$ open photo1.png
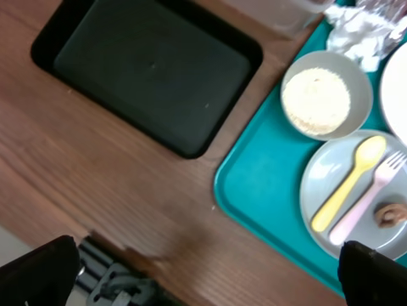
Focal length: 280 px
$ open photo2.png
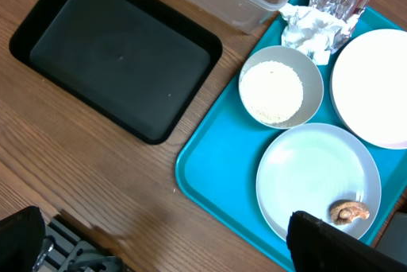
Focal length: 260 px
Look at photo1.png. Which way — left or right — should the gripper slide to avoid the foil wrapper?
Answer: left
